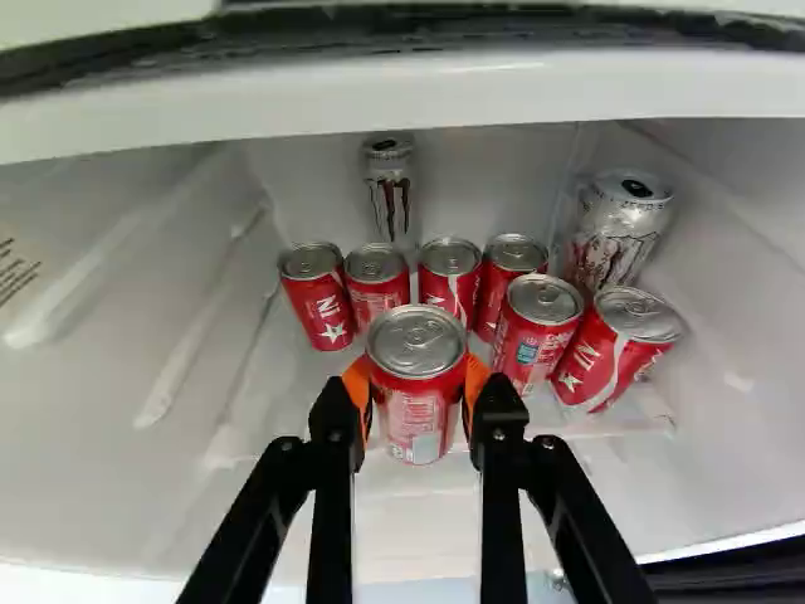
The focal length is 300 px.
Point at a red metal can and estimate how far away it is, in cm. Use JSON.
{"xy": [544, 307], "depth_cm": 21.6}
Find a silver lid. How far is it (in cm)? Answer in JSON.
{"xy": [415, 340], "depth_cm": 15.9}
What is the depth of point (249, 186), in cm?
33.0
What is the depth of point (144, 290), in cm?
19.3
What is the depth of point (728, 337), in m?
0.199
